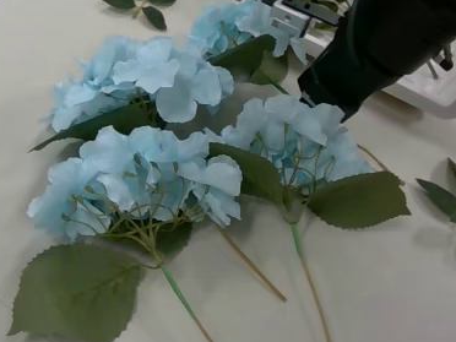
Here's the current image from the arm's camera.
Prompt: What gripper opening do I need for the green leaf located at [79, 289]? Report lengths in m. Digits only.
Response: 0.09

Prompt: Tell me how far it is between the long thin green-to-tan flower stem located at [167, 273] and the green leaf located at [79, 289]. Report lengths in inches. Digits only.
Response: 3

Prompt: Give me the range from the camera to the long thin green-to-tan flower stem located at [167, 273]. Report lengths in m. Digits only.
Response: 0.40

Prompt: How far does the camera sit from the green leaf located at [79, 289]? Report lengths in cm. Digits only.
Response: 36

